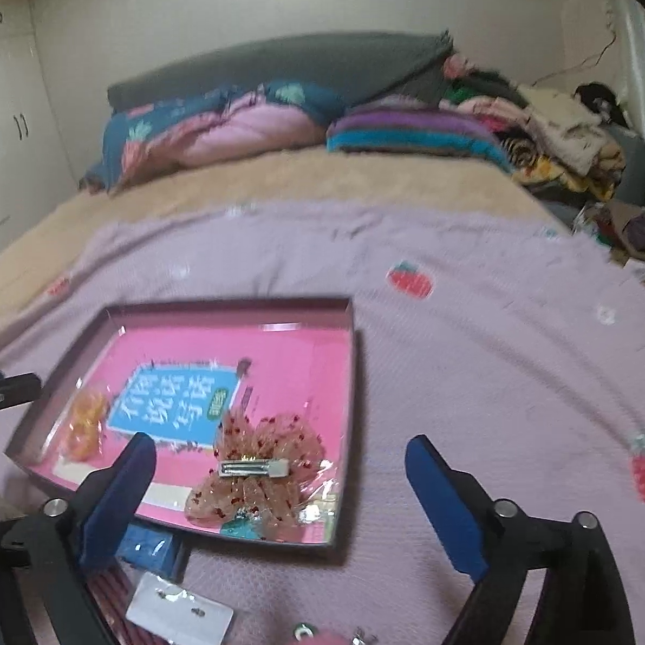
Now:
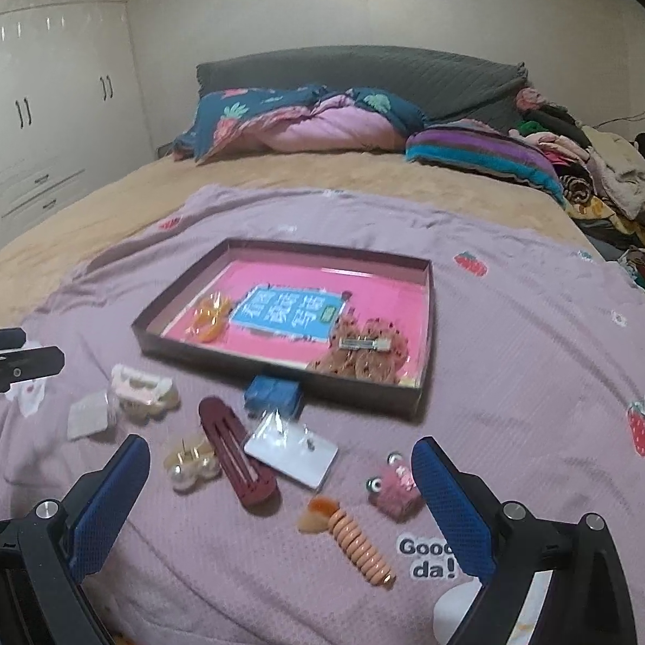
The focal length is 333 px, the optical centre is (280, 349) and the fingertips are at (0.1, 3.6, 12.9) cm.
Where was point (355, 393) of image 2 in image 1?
[247, 543]
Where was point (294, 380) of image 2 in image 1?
[168, 532]
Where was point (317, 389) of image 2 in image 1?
[200, 537]
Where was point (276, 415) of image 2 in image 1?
[153, 575]
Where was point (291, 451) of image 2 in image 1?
[178, 619]
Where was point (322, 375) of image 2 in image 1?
[199, 525]
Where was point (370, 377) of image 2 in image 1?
[260, 520]
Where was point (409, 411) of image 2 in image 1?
[324, 552]
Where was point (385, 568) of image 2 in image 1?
out of view
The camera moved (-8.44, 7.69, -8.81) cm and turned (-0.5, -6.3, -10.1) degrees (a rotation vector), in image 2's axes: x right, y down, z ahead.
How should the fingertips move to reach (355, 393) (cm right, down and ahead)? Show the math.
Match in image 1: (247, 543)
Lens distortion: too large to triangulate
Depth by eye ~ 26.8 cm
Right of the camera ~ 6.2 cm
Down from the camera ~ 3.7 cm
From the fingertips = (right, down, depth) - fingertips = (6.2, 3.7, 26.8) - (0.1, 3.6, 12.9) = (6.1, 0.1, 13.9) cm
Is that point where the fingertips would close? no
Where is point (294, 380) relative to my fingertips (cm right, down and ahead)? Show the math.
Match in image 1: (168, 532)
Lens distortion: too large to triangulate
Depth by eye ~ 28.3 cm
Right of the camera = (x - centre x) * depth / focal length = (294 - 280) * 28.3 / 333 = 1.2 cm
Down from the camera = (y - centre y) * depth / focal length = (380 - 349) * 28.3 / 333 = 2.6 cm
From the fingertips = (right, down, depth) - fingertips = (1.2, 2.6, 28.3) - (0.1, 3.6, 12.9) = (1.1, -1.0, 15.4) cm
Is that point where the fingertips would close? no
